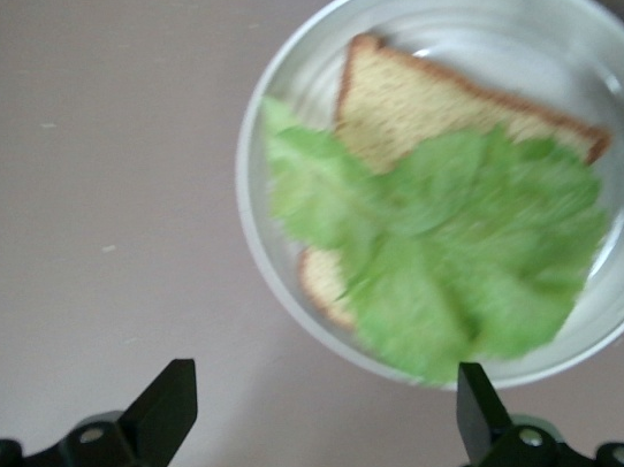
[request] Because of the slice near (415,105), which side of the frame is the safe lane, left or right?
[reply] left
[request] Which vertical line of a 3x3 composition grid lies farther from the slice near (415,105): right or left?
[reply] left
